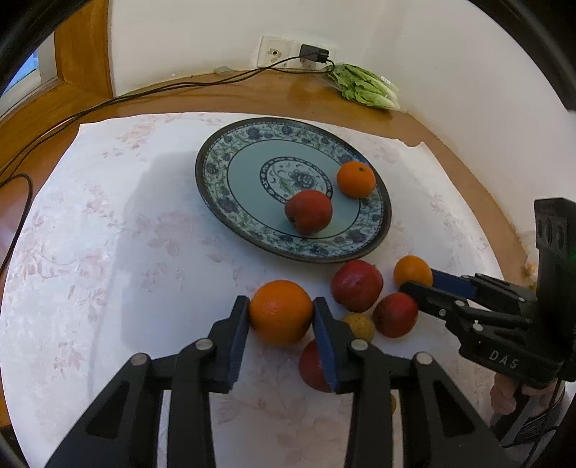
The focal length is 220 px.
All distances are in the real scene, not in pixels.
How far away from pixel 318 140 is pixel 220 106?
0.528 ft

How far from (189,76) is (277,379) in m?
0.516

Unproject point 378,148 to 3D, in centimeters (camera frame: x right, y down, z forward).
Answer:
(15.1, -14.7, 28.3)

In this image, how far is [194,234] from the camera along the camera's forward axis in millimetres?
146

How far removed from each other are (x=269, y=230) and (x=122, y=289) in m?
0.108

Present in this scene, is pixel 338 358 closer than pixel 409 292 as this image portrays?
Yes

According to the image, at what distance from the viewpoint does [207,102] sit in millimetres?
271

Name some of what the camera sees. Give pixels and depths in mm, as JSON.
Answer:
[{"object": "round orange", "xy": [280, 306], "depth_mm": 104}, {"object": "blue patterned china plate", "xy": [216, 202], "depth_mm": 146}]

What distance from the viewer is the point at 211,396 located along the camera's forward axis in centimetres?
9.7

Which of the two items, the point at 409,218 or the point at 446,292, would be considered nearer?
the point at 446,292

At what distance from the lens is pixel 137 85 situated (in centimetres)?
27.2

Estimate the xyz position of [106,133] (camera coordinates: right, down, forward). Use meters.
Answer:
(-0.217, -0.144, 0.188)

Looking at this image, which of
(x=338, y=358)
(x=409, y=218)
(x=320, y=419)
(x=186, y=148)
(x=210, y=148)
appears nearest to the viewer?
(x=338, y=358)

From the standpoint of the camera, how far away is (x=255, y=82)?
0.348 metres

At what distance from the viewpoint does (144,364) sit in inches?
2.39

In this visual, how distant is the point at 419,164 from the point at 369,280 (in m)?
0.295

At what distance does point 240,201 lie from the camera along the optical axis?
0.535 ft

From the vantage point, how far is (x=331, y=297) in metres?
0.145
